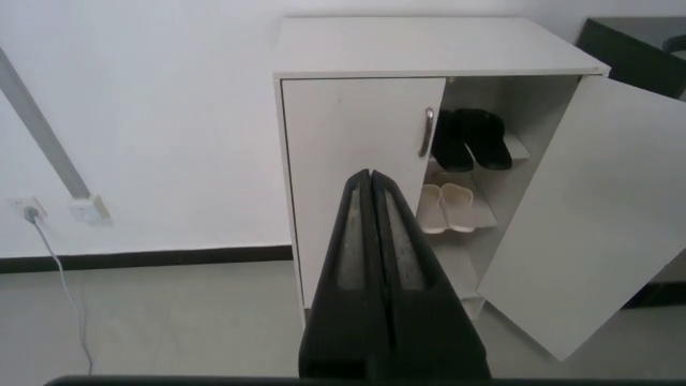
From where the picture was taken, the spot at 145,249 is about 1.082 metres away.
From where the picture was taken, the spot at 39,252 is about 1.060 metres away.
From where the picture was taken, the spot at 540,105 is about 0.671 metres away.
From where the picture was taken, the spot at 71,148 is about 0.831 metres away.
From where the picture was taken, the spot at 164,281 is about 1.088 metres away.
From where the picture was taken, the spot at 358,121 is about 0.524 metres away.
